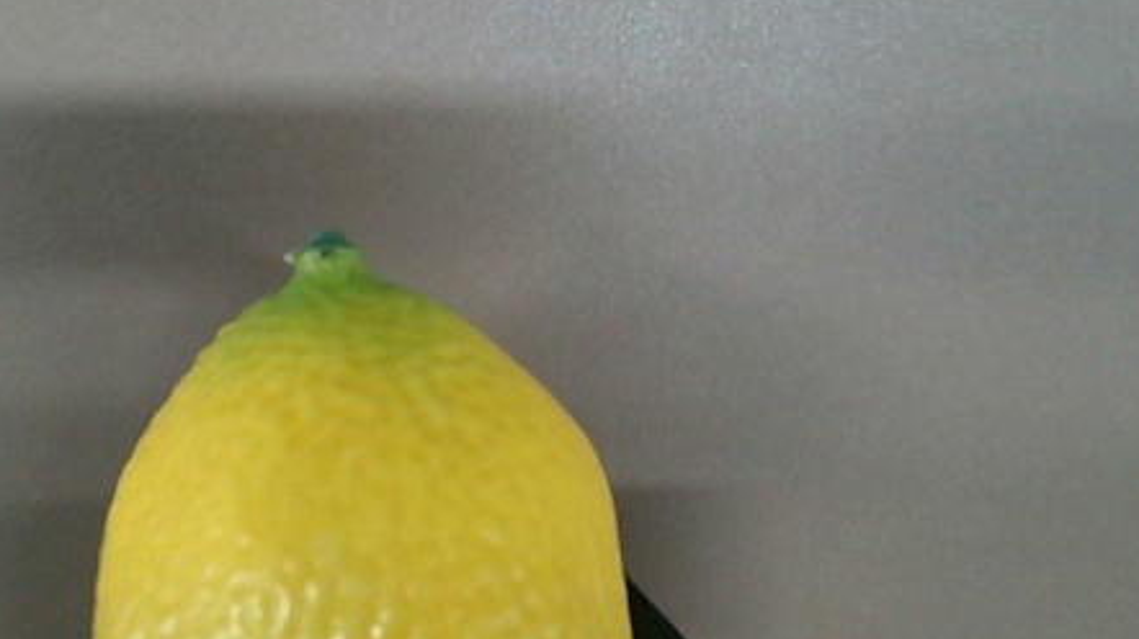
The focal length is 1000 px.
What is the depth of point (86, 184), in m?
0.168
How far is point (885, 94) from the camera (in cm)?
16.8
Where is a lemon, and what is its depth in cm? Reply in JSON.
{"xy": [362, 624], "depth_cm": 9.7}
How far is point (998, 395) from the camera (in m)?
0.175
